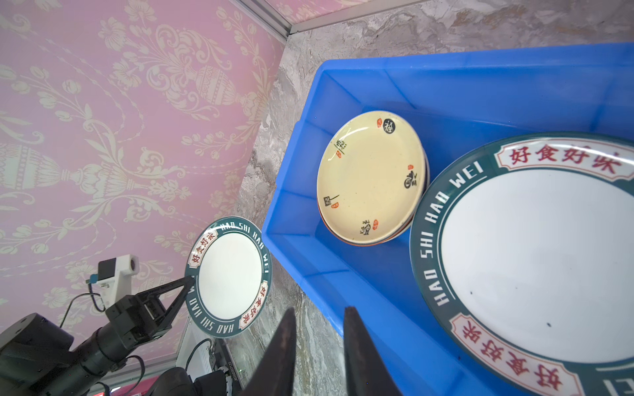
Determine the axial distance between the fingertips and the cream plate at (x=373, y=174). Give it in centimetres. Reply in plain English.

It's 20.3 centimetres.

Determine the axial distance between the fingertips and the lettered plate at (x=229, y=256). Give it in centimetres. Reply in plain English.

It's 24.7 centimetres.

Determine the axial distance between the fingertips and the lettered-rim plate at (x=219, y=327). Give it in centimetres. Reply in plain English.

It's 17.4 centimetres.

For pointing straight at the lettered-rim plate at (x=219, y=327), is the needed shift up or down in the camera frame? Reply in plain English.

Down, as the camera sees it.

how far left or right do the fingers have to go to be in line with the cream plate at (x=373, y=174)
Give it in centimetres. Reply in plain English.

It's 7.3 centimetres to the right.

